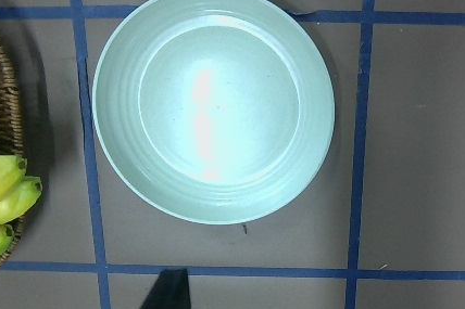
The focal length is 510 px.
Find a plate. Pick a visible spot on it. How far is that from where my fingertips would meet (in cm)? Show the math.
Where the fingertips would meet: pixel (341, 277), depth ≈ 15.9 cm
Plate: pixel (213, 101), depth ≈ 42.9 cm
Forward = object depth - fingertip depth = 42.9 - 15.9 = 27.0 cm
Right of the fingertips ≈ -8.9 cm
Down from the fingertips ≈ -8.4 cm
Straight-line distance = sqrt(forward^2 + right^2 + down^2) = sqrt(27.0^2 + (-8.9)^2 + (-8.4)^2) = 29.6 cm
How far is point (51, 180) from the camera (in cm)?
45.6
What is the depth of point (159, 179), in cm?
44.0
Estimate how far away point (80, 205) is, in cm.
46.2
